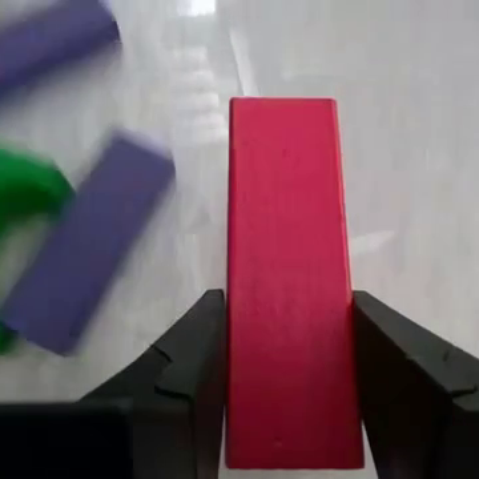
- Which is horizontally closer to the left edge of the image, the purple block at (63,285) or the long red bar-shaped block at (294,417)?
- The purple block.
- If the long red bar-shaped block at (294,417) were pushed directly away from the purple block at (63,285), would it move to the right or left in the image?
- Right.
